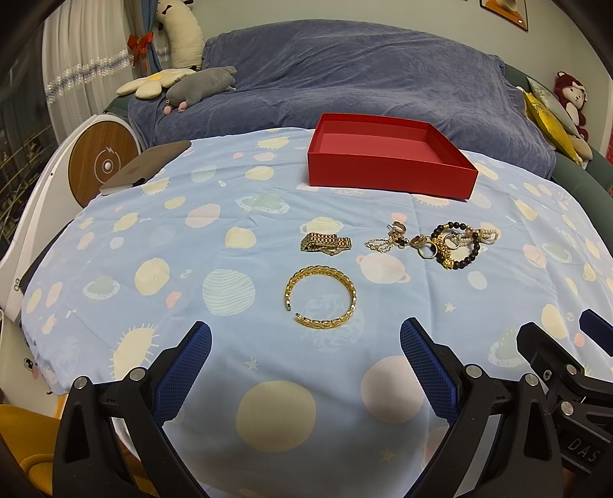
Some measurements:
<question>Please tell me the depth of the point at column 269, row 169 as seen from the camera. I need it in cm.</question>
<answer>Somewhere near 35.2 cm.</answer>
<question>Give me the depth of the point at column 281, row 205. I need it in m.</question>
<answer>Estimated at 0.282 m.</answer>
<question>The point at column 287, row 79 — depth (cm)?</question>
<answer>Looks like 103.1 cm.</answer>
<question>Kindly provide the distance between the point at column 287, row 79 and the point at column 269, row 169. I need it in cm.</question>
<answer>About 107.9 cm.</answer>
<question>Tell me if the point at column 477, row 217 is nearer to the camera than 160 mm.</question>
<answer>nope</answer>
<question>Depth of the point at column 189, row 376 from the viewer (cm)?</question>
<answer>It's 8.2 cm away.</answer>
